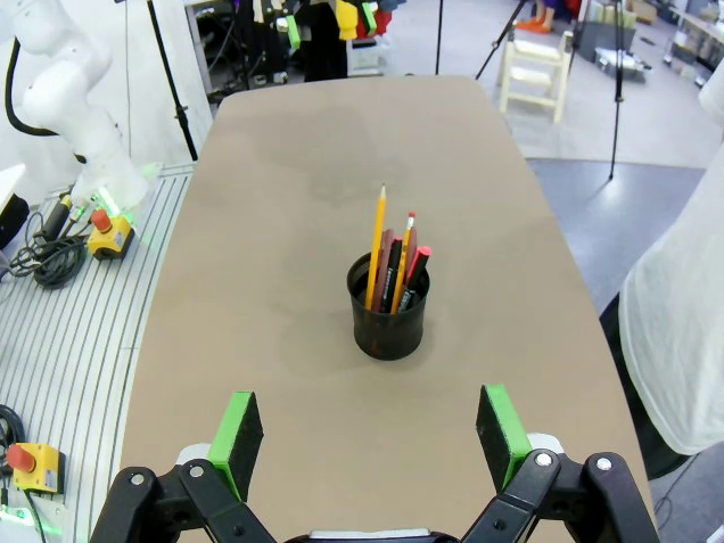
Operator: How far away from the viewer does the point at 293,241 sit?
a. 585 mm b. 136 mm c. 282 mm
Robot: a
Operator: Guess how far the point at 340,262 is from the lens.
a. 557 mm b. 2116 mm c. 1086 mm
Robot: a
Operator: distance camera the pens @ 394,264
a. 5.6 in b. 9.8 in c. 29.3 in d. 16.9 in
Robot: d
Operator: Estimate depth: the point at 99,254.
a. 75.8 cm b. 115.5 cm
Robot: a
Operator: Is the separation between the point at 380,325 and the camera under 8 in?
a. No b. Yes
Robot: a
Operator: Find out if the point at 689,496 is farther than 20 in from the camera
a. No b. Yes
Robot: b
